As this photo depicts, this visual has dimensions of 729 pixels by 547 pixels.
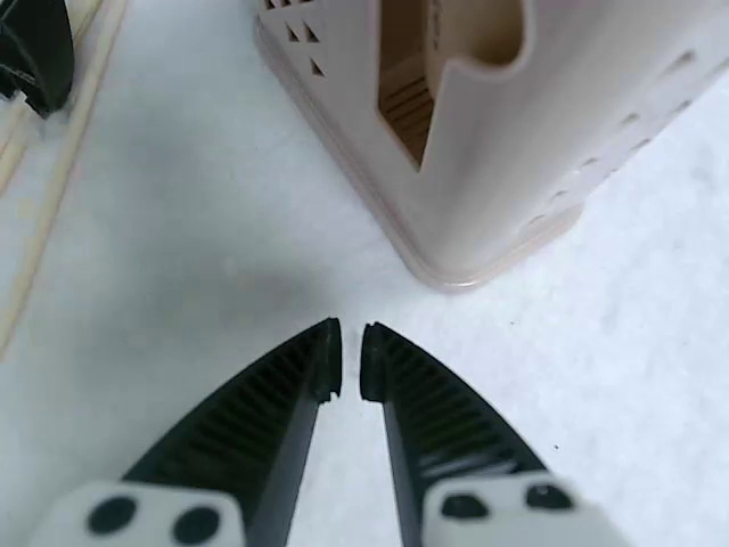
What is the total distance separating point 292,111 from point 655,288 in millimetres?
147

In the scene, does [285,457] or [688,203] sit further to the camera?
[688,203]

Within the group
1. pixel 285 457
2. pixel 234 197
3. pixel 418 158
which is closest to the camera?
pixel 285 457

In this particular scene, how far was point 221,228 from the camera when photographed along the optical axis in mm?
184

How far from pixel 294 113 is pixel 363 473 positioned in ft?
0.434

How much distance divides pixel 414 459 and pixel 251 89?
162mm

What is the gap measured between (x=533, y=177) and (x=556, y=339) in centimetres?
9.1

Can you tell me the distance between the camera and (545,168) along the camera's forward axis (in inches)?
3.73

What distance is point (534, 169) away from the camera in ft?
0.312

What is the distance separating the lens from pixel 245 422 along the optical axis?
9.6 cm

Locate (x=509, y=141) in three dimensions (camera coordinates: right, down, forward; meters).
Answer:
(0.023, -0.022, 0.087)

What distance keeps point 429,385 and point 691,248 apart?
0.129m

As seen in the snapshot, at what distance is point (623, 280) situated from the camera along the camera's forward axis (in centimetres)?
18.0

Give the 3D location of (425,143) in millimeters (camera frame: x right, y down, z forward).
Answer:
(12, -32, 126)

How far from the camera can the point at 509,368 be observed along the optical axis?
17.1 cm

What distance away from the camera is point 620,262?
0.596ft

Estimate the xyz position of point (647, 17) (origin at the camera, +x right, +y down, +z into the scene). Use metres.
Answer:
(0.031, -0.029, 0.058)

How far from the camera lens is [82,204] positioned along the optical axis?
184 millimetres

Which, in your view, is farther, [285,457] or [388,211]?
[388,211]

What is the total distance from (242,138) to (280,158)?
0.67 inches

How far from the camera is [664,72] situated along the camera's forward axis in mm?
72

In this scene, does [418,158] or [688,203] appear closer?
[418,158]

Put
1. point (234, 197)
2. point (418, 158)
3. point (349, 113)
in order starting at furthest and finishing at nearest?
point (234, 197) → point (349, 113) → point (418, 158)
